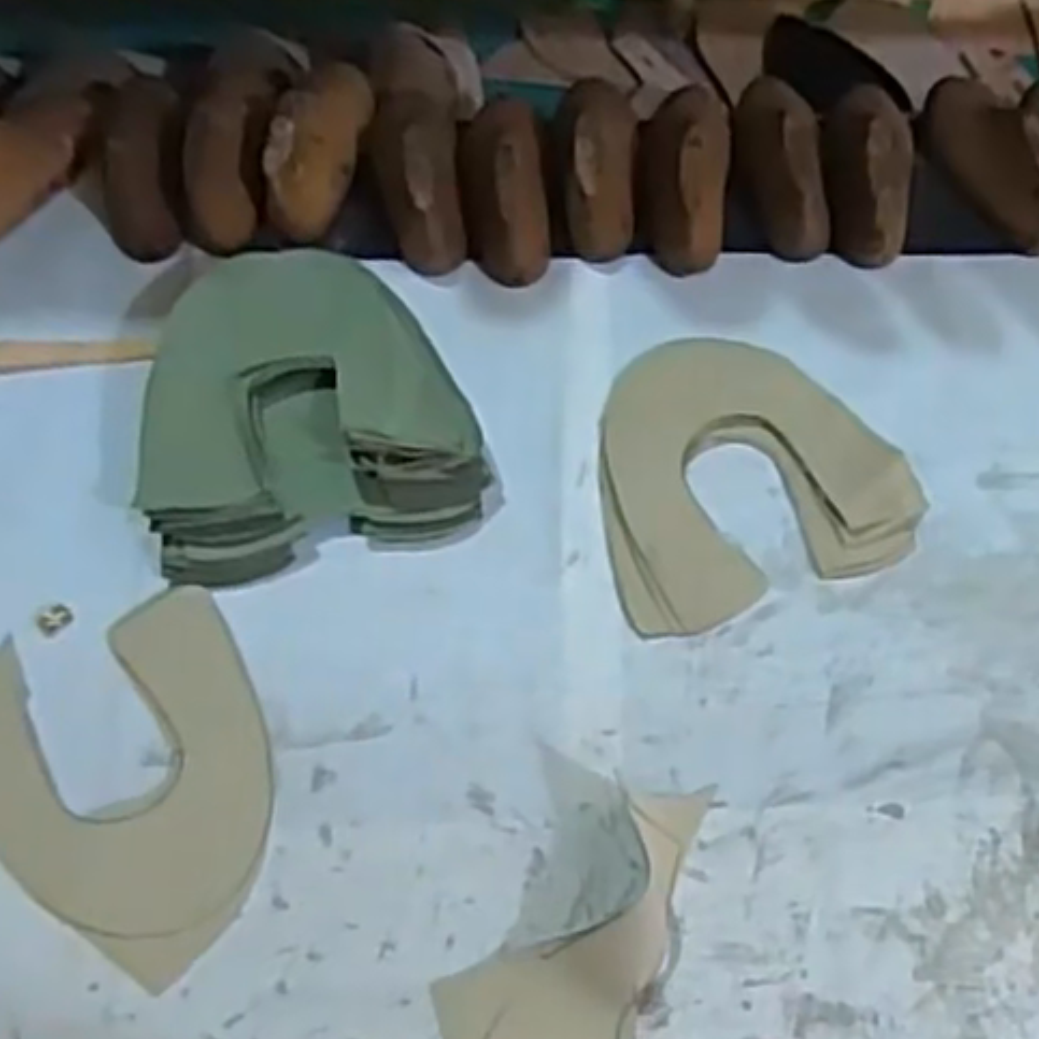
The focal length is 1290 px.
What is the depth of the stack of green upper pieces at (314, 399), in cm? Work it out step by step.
Opposite edges: (135, 478), (496, 478)
Physical size ≈ 19.3 cm
Size in pixels = 496 - 135 = 361 px
Distance = focal length × physical size / size in pixels = 1290 × 19.3 / 361 = 69.0 cm
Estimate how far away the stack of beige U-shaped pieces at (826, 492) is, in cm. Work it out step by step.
Opposite edges: (600, 496), (924, 496)
Physical size ≈ 17.7 cm
Size in pixels = 924 - 600 = 324 px
Distance = focal length × physical size / size in pixels = 1290 × 17.7 / 324 = 70.5 cm
